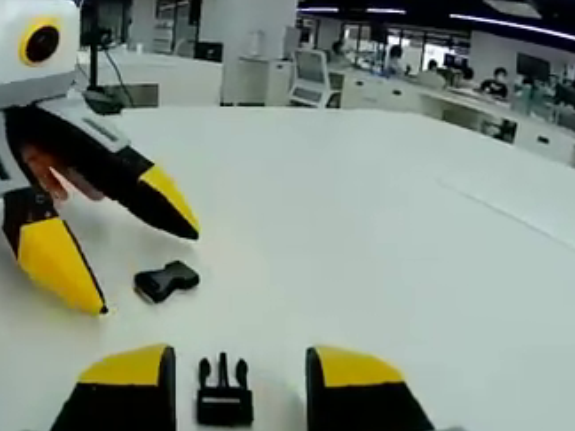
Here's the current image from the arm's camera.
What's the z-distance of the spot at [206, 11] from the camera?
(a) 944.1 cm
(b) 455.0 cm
b
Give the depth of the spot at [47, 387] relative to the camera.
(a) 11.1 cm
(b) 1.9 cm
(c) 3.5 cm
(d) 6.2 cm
a
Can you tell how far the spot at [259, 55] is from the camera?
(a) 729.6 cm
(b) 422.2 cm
b
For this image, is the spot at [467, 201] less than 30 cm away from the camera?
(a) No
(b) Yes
a
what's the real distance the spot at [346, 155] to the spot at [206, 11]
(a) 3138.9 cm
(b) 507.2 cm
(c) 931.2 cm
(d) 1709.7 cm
b
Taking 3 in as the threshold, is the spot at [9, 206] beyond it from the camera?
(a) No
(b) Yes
b
